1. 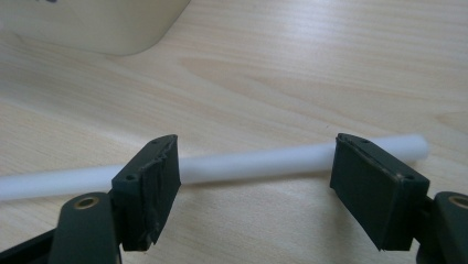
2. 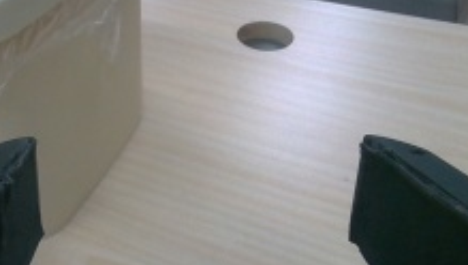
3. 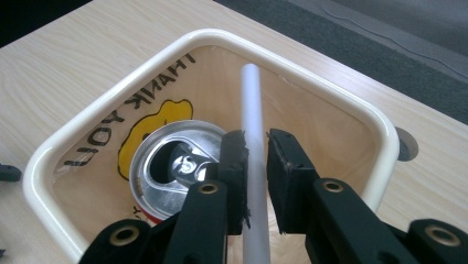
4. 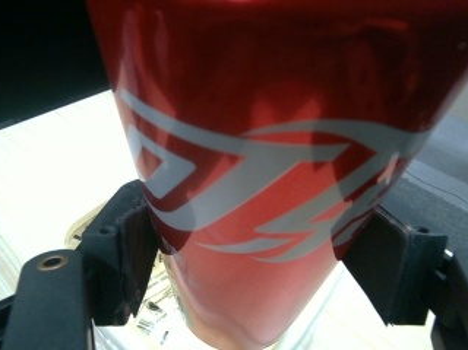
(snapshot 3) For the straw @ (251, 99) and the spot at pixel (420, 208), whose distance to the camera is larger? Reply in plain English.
Looks like the spot at pixel (420, 208).

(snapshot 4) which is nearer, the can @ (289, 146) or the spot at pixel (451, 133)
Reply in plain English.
Should be the can @ (289, 146).

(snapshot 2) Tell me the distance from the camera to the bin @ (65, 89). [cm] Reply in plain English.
It's 21.2 cm away.

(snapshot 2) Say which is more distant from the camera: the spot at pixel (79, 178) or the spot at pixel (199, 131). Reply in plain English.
The spot at pixel (199, 131) is deeper.

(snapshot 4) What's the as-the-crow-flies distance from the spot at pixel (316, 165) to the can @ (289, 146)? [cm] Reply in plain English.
Roughly 0.6 cm in a straight line.

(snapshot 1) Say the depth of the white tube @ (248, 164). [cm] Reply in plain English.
Roughly 11.2 cm from the viewpoint.

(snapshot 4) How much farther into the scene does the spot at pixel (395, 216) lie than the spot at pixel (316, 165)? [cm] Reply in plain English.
The spot at pixel (395, 216) sits 2.8 cm further back.

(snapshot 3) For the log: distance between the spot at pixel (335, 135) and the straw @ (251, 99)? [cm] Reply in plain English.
My estimate is 8.2 cm.

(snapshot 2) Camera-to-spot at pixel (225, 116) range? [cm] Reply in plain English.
The spot at pixel (225, 116) sits about 34.0 cm away.

